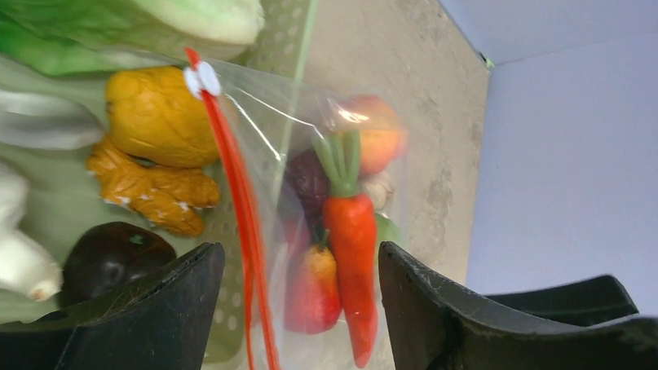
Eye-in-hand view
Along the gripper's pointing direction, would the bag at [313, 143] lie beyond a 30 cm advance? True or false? False
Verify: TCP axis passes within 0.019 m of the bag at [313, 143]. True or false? False
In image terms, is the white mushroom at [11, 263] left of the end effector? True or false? True
